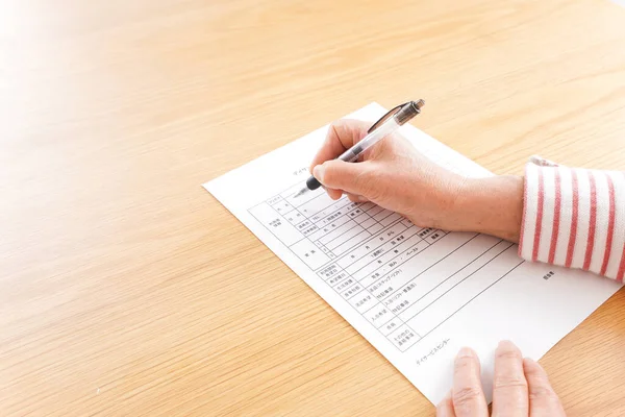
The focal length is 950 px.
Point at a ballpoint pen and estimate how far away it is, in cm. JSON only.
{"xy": [373, 136], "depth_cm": 80.0}
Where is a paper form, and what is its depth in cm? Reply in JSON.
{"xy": [407, 266], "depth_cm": 76.1}
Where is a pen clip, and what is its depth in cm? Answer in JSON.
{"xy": [386, 117], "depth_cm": 80.4}
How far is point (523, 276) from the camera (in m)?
0.752
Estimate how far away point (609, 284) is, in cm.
75.0
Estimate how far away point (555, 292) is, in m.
0.741
